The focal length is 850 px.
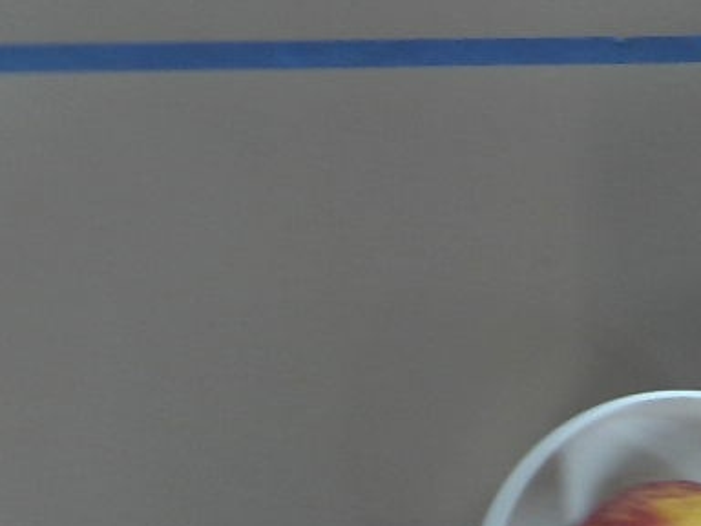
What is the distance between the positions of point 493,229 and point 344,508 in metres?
0.10

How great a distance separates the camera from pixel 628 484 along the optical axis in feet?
0.87

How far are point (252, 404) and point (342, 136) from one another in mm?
89

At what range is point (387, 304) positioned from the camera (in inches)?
10.62

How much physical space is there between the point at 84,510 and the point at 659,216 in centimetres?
20.1

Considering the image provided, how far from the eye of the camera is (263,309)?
0.887ft

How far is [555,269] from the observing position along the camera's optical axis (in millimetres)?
269

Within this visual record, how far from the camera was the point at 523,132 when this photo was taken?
0.27 metres

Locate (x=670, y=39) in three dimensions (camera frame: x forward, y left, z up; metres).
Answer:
(0.273, -0.107, 0.075)

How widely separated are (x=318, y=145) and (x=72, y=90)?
0.08m

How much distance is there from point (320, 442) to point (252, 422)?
0.071 feet

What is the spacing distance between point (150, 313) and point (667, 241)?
16.6 cm

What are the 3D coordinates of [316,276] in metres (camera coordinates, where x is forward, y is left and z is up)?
(0.270, 0.010, -0.004)

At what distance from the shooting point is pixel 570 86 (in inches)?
10.69

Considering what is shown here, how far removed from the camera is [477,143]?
27.1 centimetres

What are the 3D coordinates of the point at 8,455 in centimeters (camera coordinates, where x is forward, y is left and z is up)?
(27.1, 10.3, -5.8)

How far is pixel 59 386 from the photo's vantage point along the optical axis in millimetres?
271

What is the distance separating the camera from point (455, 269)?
0.27m
